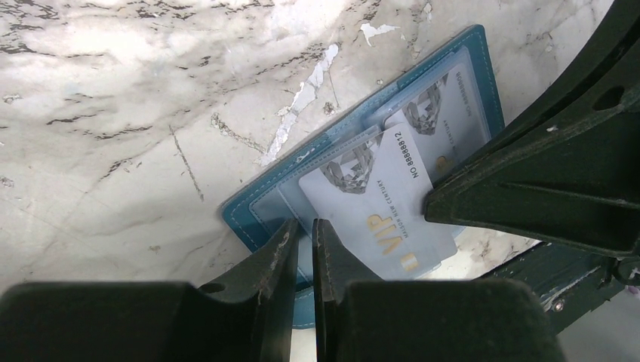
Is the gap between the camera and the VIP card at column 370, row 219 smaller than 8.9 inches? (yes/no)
yes
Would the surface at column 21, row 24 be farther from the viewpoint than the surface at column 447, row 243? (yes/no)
no
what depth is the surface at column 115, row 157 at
4.6 inches
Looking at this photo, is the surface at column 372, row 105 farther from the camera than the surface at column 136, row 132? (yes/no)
yes
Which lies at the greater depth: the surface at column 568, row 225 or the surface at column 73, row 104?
the surface at column 568, row 225
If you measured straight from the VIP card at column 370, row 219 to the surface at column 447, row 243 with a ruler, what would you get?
2.1 inches
